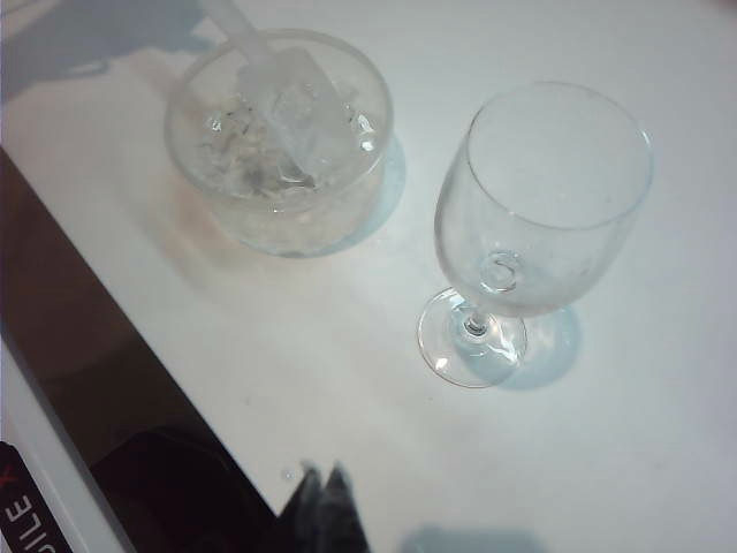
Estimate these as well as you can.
> What's the camera depth reading for the surface at (370, 65)? Use centimeters.
37.8
> Distance of the dark strip at (104, 380) from camera < 63 centimeters?
Yep.
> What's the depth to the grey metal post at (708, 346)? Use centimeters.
Grey metal post not visible.
> Do you have the ice shovel in sight?
Yep.
